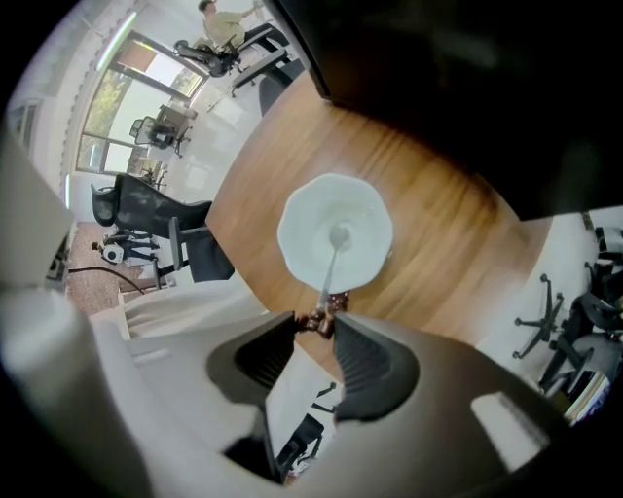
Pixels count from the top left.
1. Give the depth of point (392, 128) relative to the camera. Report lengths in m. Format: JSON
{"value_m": 0.173}
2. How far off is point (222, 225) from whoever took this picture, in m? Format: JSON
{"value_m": 0.313}
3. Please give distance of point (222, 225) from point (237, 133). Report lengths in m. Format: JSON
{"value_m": 1.947}
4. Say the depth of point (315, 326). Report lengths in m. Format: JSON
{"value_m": 0.099}
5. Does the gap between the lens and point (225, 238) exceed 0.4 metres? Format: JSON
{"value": false}
